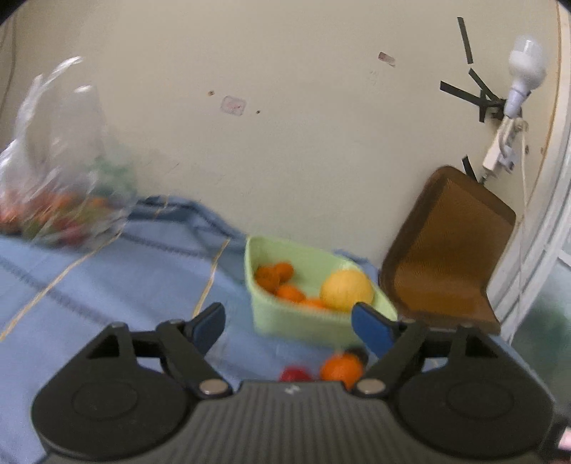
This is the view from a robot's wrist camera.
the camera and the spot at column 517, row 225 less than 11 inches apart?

No

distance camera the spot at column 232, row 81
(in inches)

12.8 inches

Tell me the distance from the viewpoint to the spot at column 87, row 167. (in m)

0.249 meters

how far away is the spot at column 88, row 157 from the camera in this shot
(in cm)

24.4 centimeters

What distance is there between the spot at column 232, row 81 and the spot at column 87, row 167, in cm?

23.2 centimeters

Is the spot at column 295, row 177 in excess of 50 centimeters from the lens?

No

